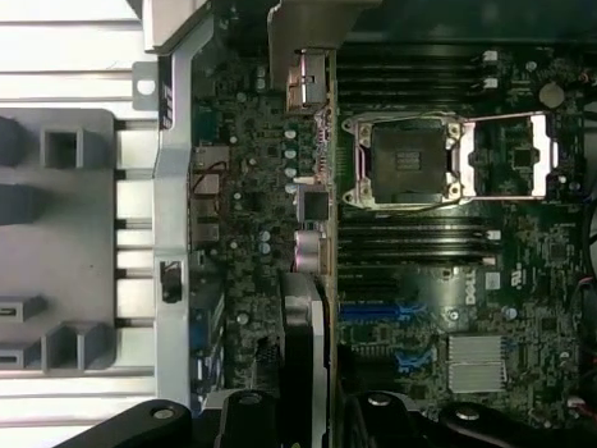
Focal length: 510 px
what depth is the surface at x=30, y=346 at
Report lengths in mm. 382
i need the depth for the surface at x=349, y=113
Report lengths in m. 0.389
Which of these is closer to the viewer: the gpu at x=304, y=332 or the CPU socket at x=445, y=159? gpu
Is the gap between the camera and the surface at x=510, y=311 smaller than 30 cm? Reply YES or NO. NO.
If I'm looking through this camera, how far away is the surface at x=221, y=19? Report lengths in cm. 29.2
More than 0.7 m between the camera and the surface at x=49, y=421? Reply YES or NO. NO.
